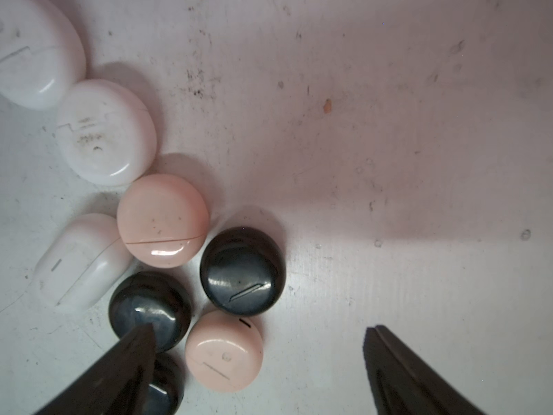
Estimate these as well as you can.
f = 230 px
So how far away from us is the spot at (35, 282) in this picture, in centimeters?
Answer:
12.7 centimeters.
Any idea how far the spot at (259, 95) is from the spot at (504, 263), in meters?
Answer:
Close to 0.163 meters.
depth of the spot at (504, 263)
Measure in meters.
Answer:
The depth is 0.139 meters.
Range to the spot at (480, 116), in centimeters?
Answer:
Somewhere near 12.2 centimeters.
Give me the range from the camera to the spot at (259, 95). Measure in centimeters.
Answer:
Somewhere near 12.2 centimeters.
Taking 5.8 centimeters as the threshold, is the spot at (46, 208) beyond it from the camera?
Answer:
Yes
